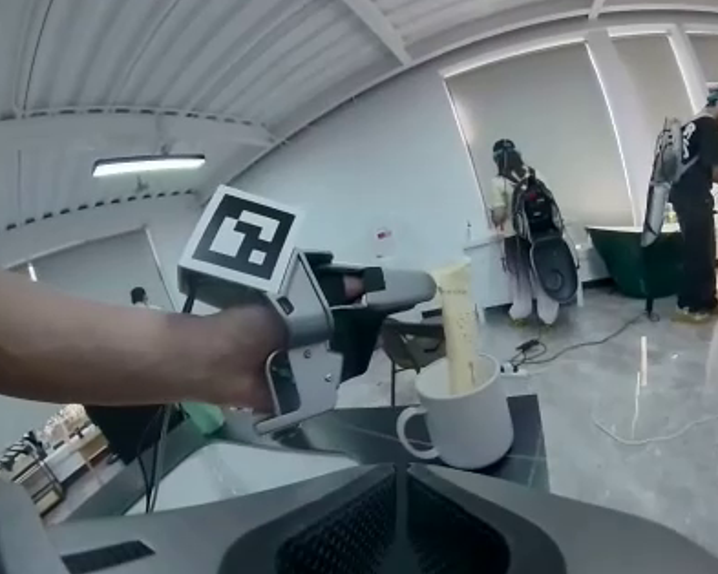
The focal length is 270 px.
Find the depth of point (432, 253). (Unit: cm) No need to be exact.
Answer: 298 cm
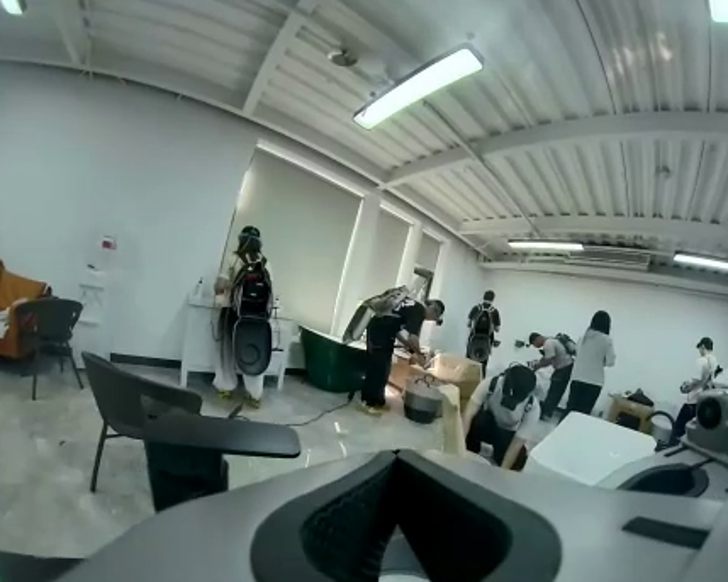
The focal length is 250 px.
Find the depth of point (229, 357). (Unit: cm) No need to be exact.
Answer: 197 cm
